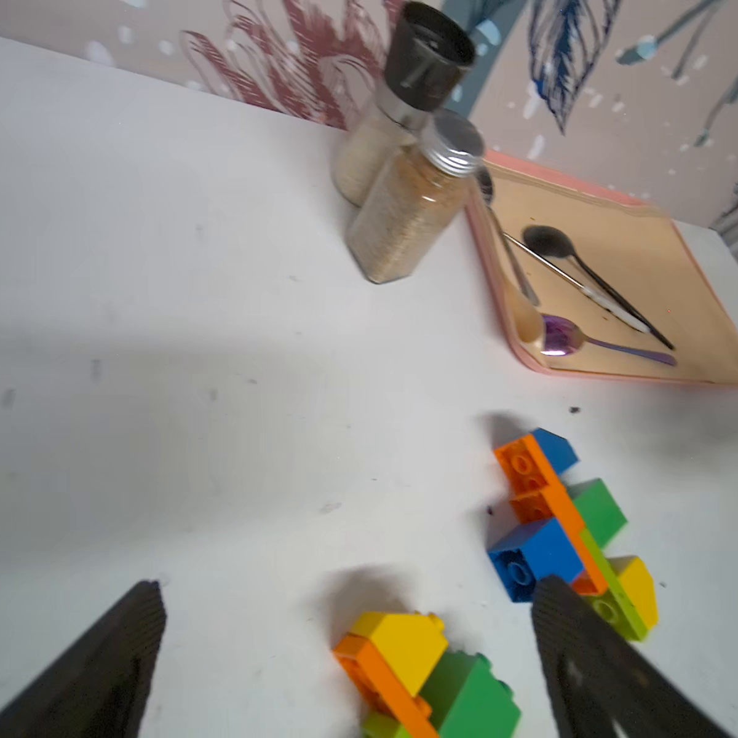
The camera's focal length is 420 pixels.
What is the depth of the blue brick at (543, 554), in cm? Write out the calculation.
True size ≈ 4.8 cm
Endpoints: (499, 577), (570, 541)
Size in the image = √((570 - 499)² + (577 - 541)²) = 80 px
Depth = focal length · true size / size in the image = 420 · 4.8 / 80 = 25.2 cm
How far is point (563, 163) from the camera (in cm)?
56.0
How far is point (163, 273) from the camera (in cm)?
27.0
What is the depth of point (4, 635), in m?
0.170
